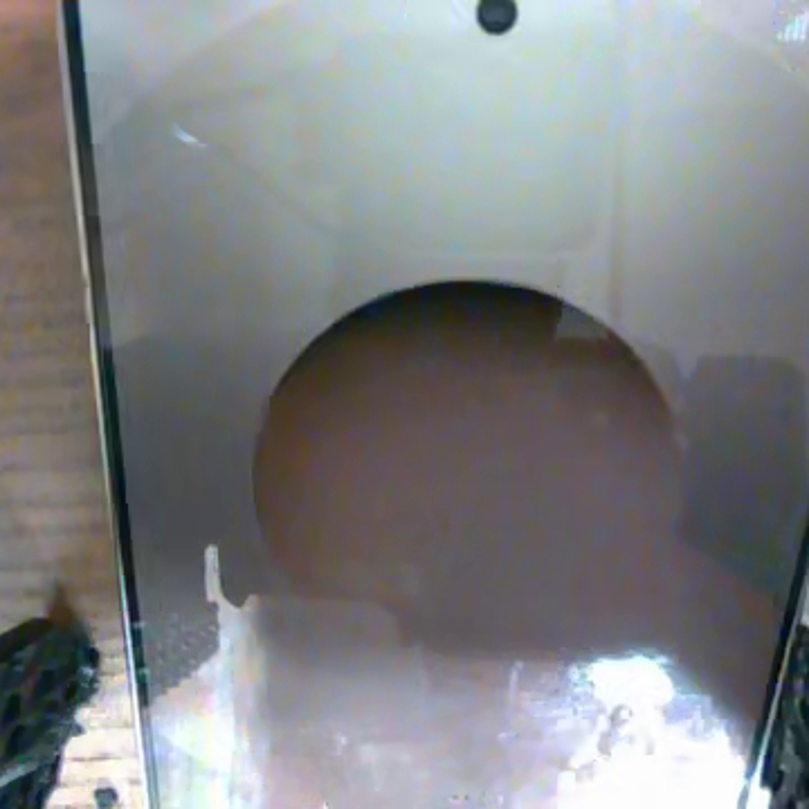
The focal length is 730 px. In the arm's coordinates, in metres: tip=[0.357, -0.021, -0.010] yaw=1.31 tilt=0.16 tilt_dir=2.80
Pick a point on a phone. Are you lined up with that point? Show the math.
Phone: at (491, 228)
Spot straight below the gripper: (412, 663)
Gap right in the picture ≈ 0.008 m
Gap up in the picture ≈ 0.055 m
Picture right, in the arm's axes = (cos(yaw), sin(yaw)) = (cos(1.31), sin(1.31)) = (0.258, 0.966)
Picture up, in the arm's axes = (-sin(yaw), cos(yaw)) = (-0.966, 0.258)
Move = gap right × picture right + gap up × picture up = 0.008 × (0.258, 0.966) + 0.055 × (-0.966, 0.258) = (-0.051, 0.022) m
Target = tip + move = (0.357, -0.021) + (-0.051, 0.022) = (0.306, 0.001) m
Length of the move = √((-0.051)² + 0.022²) = 0.056 m
Lined up (within 0.02 m)? 0.056 ≥ 0.02, so no
